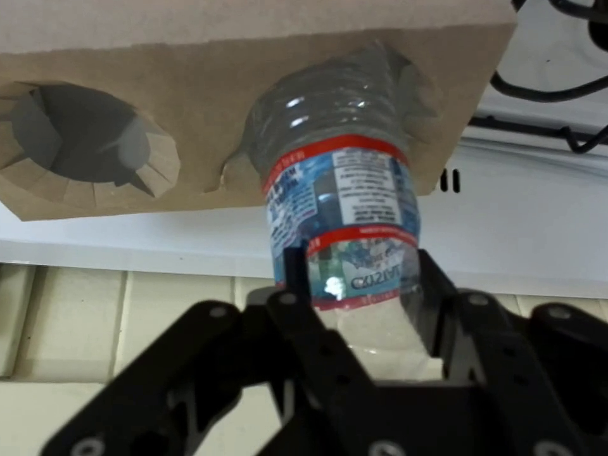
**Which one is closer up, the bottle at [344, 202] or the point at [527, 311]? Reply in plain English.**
The bottle at [344, 202] and the point at [527, 311] differ in depth, and the closer of them is the bottle at [344, 202].

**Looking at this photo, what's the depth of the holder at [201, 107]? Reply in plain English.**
The z-distance from the camera to the holder at [201, 107] is 17.6cm.

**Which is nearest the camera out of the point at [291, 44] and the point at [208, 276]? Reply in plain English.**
Of the point at [291, 44] and the point at [208, 276], nearest the camera position is the point at [291, 44].

